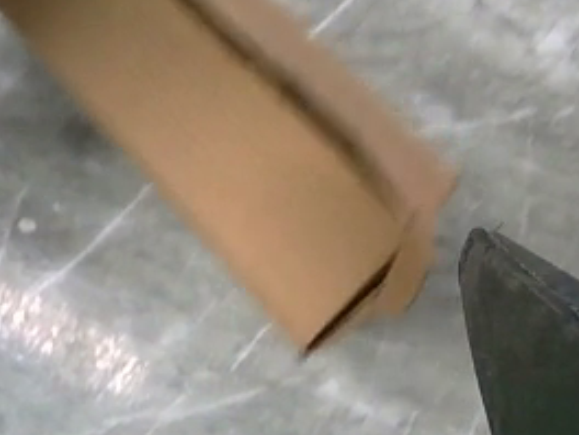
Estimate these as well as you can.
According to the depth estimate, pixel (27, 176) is 36.6 centimetres from the camera.
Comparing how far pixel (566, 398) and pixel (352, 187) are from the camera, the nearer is pixel (566, 398).
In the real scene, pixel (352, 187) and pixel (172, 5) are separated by 8.1 centimetres, point to point.
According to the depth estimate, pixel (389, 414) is 35.0 centimetres from the camera.
